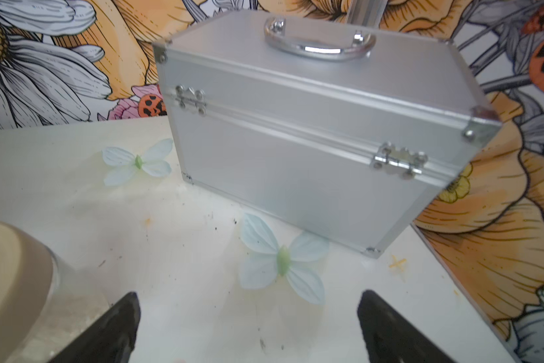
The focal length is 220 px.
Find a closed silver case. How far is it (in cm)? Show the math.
Pixel: (315, 139)
Edges: (165, 104), (471, 160)
Apparent size = √((471 - 165)² + (160 - 104)²) = 311 px
Physical size ≈ 24.7 cm
Depth = focal length × physical size / apparent size = 220 × 24.7 / 311 = 17.5 cm
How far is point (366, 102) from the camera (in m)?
0.150
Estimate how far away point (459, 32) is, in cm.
24.2
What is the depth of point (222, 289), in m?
0.213
